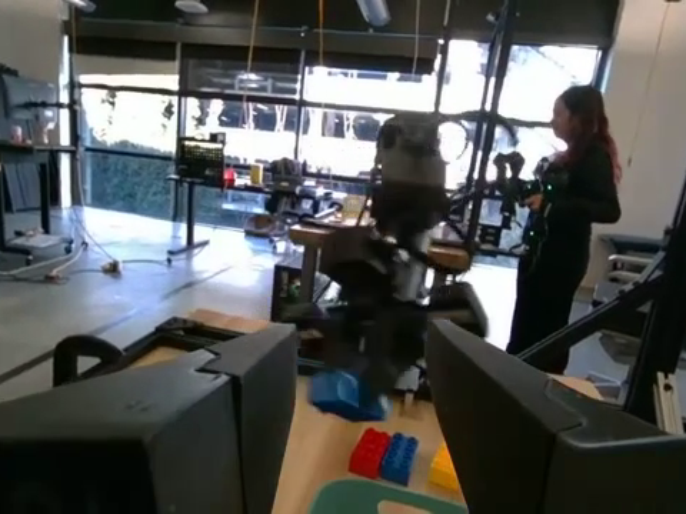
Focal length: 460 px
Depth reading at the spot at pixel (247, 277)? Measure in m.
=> 3.97
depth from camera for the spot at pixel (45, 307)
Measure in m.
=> 2.87
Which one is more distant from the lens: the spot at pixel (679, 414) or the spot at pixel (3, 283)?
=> spot at pixel (3, 283)
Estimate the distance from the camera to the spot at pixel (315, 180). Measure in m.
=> 4.31
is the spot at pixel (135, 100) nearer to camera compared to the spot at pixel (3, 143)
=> No
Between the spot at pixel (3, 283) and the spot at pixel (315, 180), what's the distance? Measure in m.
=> 2.62
